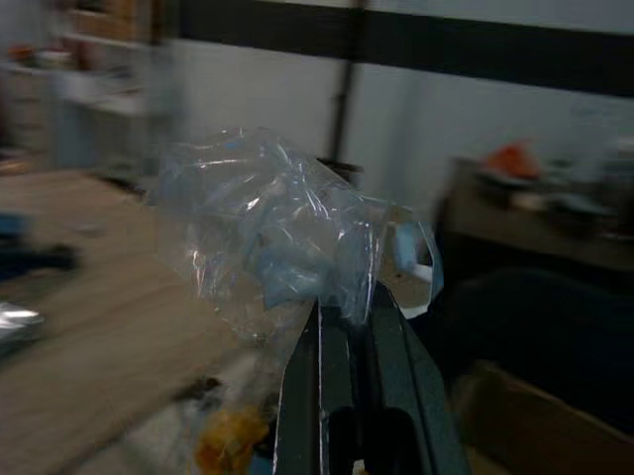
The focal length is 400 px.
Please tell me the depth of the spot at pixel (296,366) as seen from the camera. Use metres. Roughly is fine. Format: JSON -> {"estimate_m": 0.08}
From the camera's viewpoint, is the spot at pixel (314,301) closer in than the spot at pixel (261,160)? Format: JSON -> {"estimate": true}
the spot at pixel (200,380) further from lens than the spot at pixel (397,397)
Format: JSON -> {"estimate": true}
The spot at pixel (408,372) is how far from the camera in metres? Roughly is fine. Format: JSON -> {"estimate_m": 0.07}
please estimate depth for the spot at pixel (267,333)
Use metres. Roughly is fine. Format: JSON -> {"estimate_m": 0.11}
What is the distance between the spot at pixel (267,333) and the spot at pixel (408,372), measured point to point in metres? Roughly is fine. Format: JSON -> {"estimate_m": 0.05}
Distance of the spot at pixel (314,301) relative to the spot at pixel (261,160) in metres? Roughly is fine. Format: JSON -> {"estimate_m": 0.05}
